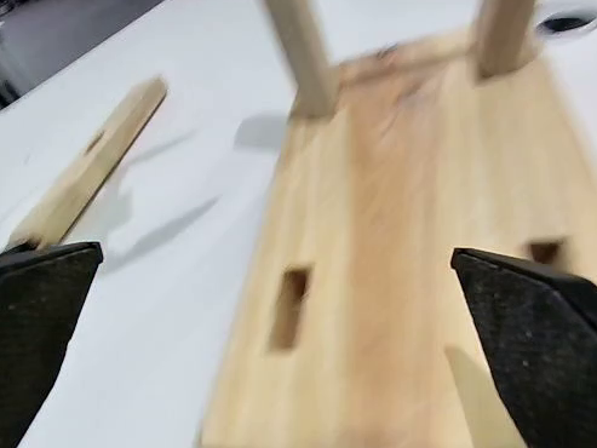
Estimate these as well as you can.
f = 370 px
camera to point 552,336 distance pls Depth: 0.067 metres.
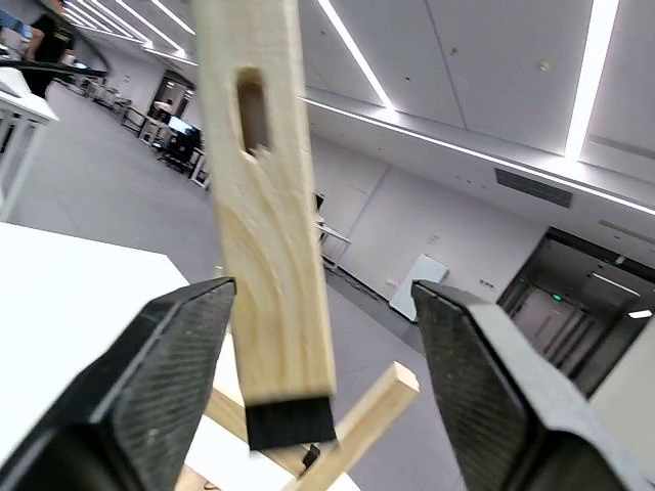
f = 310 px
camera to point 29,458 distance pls Depth: 0.040 metres.
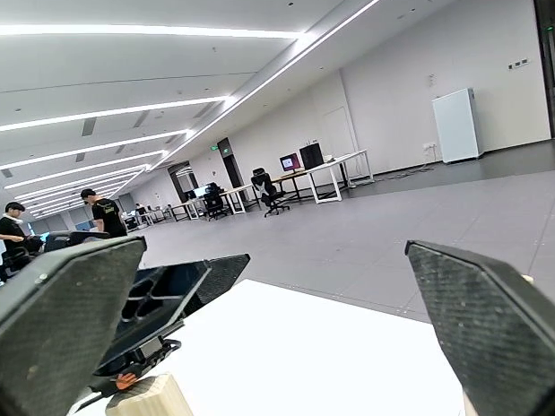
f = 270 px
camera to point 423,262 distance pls Depth: 0.085 metres.
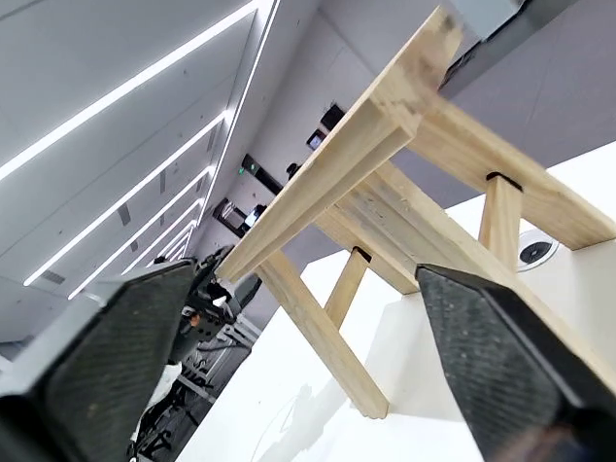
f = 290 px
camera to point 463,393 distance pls Depth: 0.072 metres.
